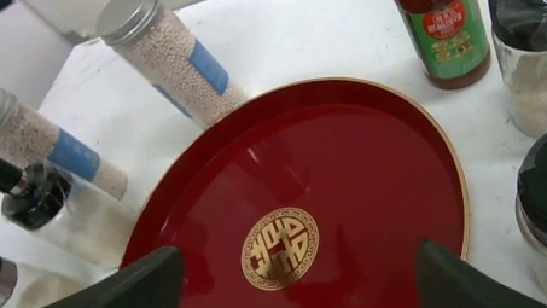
- Robot, is the red plate at pixel (300, 208) under 40 cm from your finger tips? (Y/N)
- Y
